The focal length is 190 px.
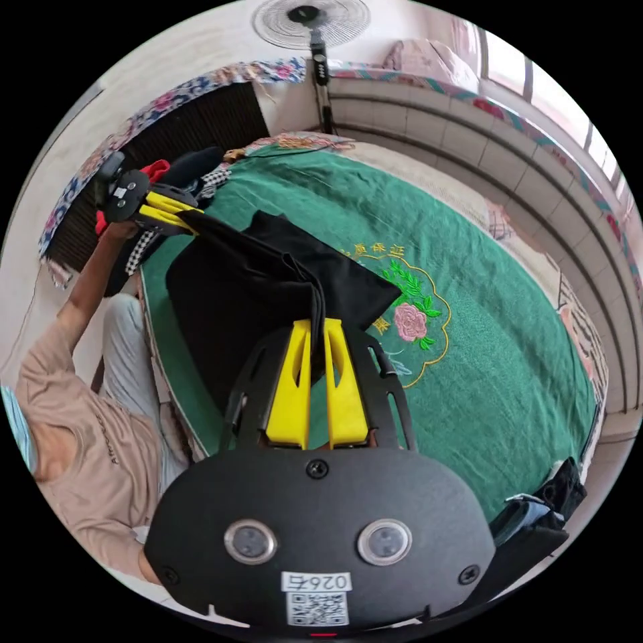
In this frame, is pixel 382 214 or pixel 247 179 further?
pixel 247 179

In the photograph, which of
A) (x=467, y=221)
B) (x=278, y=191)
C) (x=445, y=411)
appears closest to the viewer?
(x=445, y=411)

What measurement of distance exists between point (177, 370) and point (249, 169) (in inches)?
37.22

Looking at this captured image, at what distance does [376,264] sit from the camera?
429mm

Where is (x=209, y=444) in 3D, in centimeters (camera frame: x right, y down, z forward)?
(-26.6, 27.7, 33.5)

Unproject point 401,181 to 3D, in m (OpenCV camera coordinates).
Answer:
(0.274, -0.504, 0.514)

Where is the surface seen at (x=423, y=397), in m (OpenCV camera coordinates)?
(0.195, 0.142, 0.321)

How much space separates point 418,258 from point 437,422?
37.9 cm

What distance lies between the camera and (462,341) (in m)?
0.340

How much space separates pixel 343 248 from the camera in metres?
0.458

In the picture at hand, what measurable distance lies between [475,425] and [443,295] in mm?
300

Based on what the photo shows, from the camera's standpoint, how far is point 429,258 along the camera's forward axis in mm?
415

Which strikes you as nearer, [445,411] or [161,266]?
[445,411]

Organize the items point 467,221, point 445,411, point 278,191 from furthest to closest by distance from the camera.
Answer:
point 278,191 > point 467,221 > point 445,411

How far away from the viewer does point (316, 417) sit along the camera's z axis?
341 mm

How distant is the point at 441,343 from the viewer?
34.8 centimetres

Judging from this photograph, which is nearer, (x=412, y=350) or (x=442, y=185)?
(x=412, y=350)

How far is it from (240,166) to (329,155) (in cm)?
48.9

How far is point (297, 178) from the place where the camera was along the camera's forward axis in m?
0.606

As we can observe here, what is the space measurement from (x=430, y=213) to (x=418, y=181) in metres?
0.238

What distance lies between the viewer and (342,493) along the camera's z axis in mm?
39

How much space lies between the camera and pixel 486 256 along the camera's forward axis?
38.4cm

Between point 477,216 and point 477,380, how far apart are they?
558 mm
